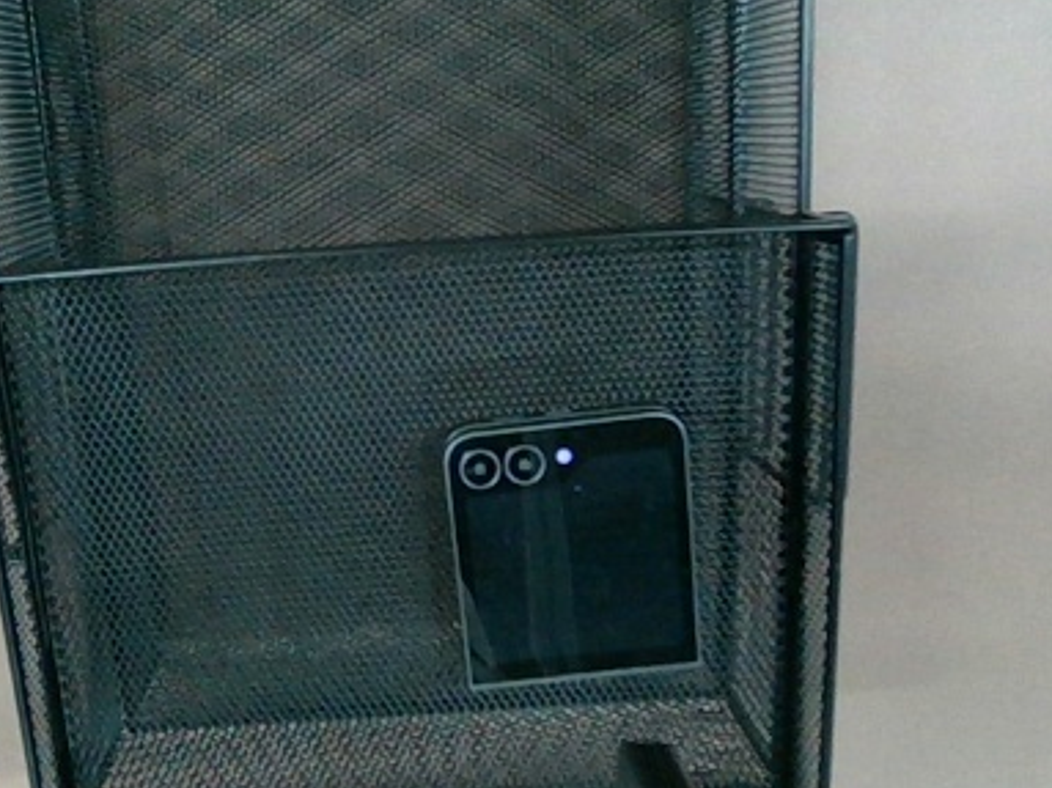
the small black phone width across	71 mm
